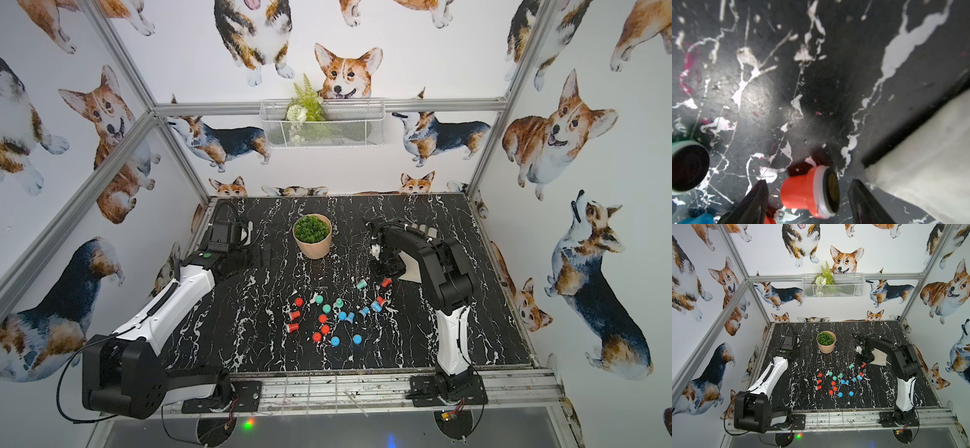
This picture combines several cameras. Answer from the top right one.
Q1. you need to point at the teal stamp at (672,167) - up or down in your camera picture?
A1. up

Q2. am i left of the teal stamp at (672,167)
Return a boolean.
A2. False

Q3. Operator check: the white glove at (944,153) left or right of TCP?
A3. right

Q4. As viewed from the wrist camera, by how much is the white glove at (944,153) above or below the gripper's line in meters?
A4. 0.028 up

